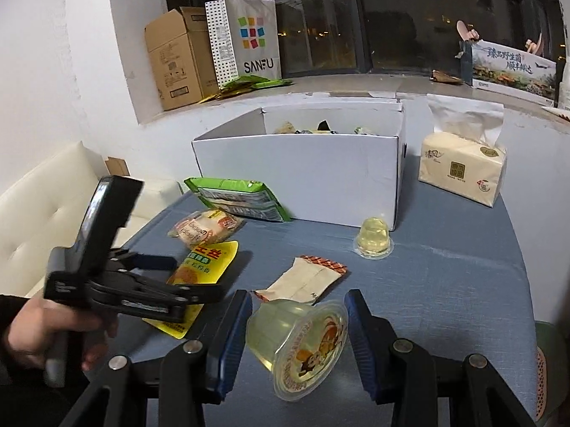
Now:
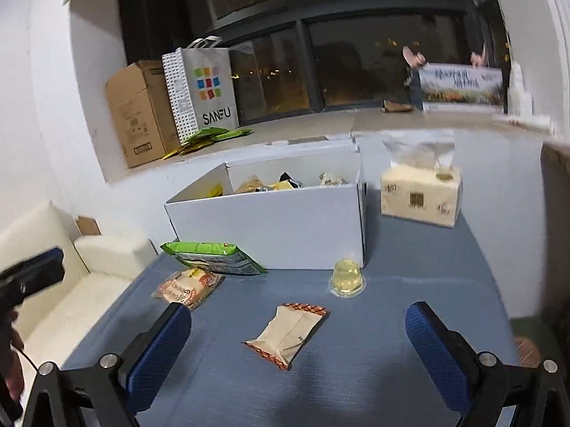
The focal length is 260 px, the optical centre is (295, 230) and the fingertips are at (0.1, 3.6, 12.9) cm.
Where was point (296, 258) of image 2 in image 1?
[323, 210]
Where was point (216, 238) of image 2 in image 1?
[242, 177]
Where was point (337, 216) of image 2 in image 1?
[371, 170]
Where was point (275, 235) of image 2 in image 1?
[305, 181]
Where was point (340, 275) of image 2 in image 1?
[367, 234]
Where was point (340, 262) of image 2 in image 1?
[369, 220]
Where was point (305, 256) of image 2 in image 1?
[333, 208]
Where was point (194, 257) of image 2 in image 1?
[217, 194]
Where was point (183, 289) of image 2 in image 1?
[199, 229]
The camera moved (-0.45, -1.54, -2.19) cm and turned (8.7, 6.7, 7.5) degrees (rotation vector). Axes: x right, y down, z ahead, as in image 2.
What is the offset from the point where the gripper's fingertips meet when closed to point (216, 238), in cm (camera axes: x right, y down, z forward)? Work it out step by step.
Same point in image 1: (242, 177)
Lens distortion: too large to triangulate
Depth ≈ 36.1 cm
Right of the camera ≈ -11.3 cm
Down from the camera ≈ 1.2 cm
From the fingertips = (right, down, depth) - fingertips = (-11.3, 1.2, 36.1) - (0.1, 3.6, 12.9) = (-11.4, -2.4, 23.2) cm
Between the fingers? no
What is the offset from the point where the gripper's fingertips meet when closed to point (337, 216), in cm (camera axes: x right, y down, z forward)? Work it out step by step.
Same point in image 1: (371, 170)
Lens distortion: too large to triangulate
Depth ≈ 29.6 cm
Right of the camera = (x - centre x) · depth / focal length = (337 - 295) · 29.6 / 260 = 4.8 cm
Down from the camera = (y - centre y) · depth / focal length = (216 - 230) · 29.6 / 260 = -1.6 cm
From the fingertips = (right, down, depth) - fingertips = (4.8, -1.6, 29.6) - (0.1, 3.6, 12.9) = (4.7, -5.2, 16.7) cm
Between the fingers? no
